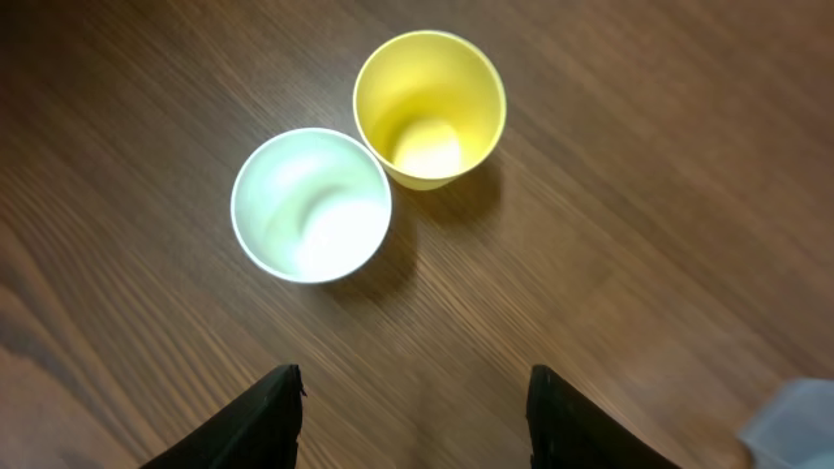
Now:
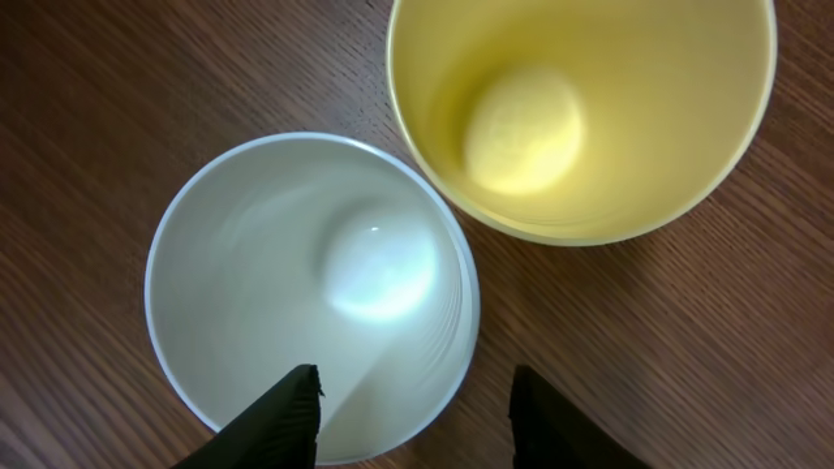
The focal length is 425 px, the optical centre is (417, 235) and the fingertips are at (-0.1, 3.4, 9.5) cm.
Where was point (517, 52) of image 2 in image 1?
[422, 109]
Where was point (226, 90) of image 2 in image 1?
[249, 117]
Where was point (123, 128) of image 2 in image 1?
[178, 137]
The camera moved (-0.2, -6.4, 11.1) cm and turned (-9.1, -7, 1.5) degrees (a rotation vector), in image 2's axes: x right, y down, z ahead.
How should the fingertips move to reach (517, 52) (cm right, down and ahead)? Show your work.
In image 1: (422, 109)
Lens distortion: small
Without the rotation = (422, 109) rotated by (9.1, 7, -1.5) degrees = (472, 29)
Shift in x = 472 - 517 = -45 px
Pixels from centre = 472 - 417 = 55 px
Depth = (focal length * move right - pixels from centre * move ahead) / shift = (425 * (-0.2) - 55 * 11.1) / (-45) = (-85 - 610.5) / (-45) = -695.5 / (-45) = 15.5 cm
Right of the camera = (x - centre x) * depth / focal length = (517 - 417) * 15.5 / 425 = 3.6 cm
Down from the camera = (y - centre y) * depth / focal length = (52 - 235) * 15.5 / 425 = -6.7 cm
Offset = (right, down, depth) - fingertips = (3.6, -6.7, 15.5) - (-0.1, 3.4, 9.5) = (3.7, -10.1, 6.0) cm
Would closing now pinch that exact spot? no
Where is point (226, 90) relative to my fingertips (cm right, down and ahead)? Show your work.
In image 1: (249, 117)
Lens distortion: small
Without the rotation = (249, 117) rotated by (9.1, 7, -1.5) degrees = (295, 51)
Shift in x = 295 - 226 = 69 px
Pixels from centre = 295 - 417 = -122 px
Depth = (focal length * move right - pixels from centre * move ahead) / shift = (425 * (-0.2) - (-122) * 11.1) / 69 = (-85 - (-1354.2)) / 69 = 1269.2 / 69 = 18.4 cm
Right of the camera = (x - centre x) * depth / focal length = (226 - 417) * 18.4 / 425 = -8.3 cm
Down from the camera = (y - centre y) * depth / focal length = (90 - 235) * 18.4 / 425 = -6.3 cm
Offset = (right, down, depth) - fingertips = (-8.3, -6.3, 18.4) - (-0.1, 3.4, 9.5) = (-8.2, -9.7, 8.9) cm
Would closing now pinch that exact spot? no
